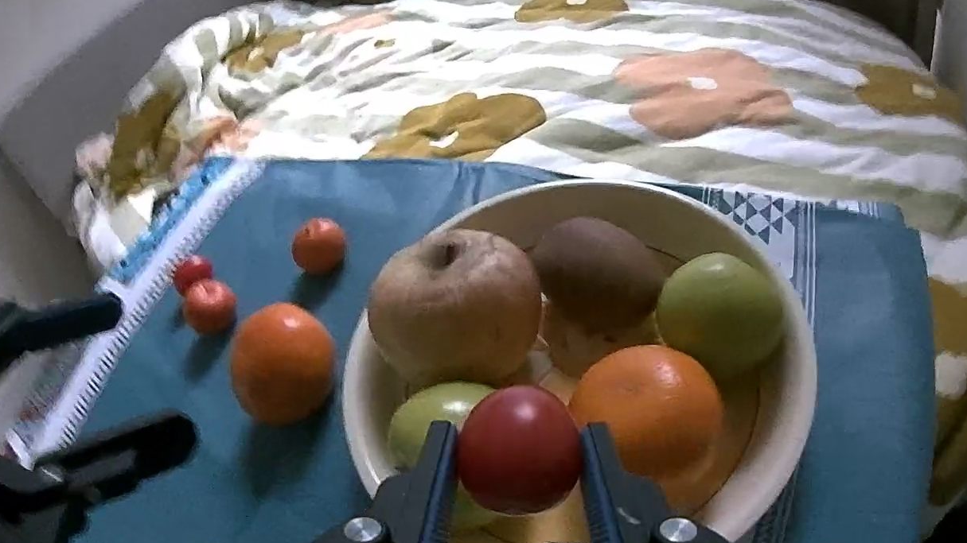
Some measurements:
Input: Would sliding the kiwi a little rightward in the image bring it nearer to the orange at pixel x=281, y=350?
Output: no
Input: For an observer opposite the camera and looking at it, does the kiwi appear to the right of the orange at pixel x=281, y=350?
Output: no
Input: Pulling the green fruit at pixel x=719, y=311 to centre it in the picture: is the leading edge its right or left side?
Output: left
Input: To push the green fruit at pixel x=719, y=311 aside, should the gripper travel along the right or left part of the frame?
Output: right
